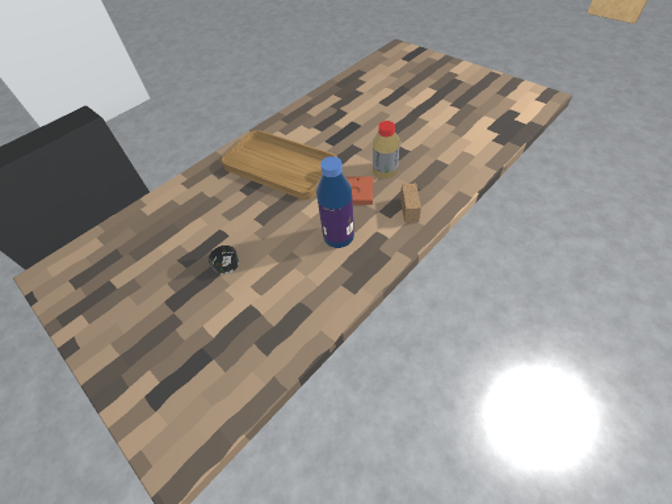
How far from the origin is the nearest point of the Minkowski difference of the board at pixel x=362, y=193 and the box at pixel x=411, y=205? 2.0 in
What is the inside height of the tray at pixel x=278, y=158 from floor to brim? 0.6 in
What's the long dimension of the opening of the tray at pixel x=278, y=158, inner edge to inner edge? 8.7 in
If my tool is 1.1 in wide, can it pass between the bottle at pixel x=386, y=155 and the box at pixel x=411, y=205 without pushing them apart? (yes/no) yes
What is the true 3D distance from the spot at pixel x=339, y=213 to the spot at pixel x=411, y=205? 5.6 in
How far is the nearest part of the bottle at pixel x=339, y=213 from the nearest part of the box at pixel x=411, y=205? 3.6 in
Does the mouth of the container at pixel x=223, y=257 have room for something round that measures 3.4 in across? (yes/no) no
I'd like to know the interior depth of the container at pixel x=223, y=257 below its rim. 0.7 in
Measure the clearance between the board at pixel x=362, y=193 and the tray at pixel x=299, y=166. 1.1 in
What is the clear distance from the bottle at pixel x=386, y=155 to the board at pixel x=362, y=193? 0.5 in
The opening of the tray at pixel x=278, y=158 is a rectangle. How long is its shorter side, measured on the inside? 4.6 in
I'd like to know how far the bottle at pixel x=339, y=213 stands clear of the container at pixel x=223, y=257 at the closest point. 5.9 in
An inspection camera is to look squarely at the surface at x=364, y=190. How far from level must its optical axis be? 88 deg
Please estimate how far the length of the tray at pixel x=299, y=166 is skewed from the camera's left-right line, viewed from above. 30 deg
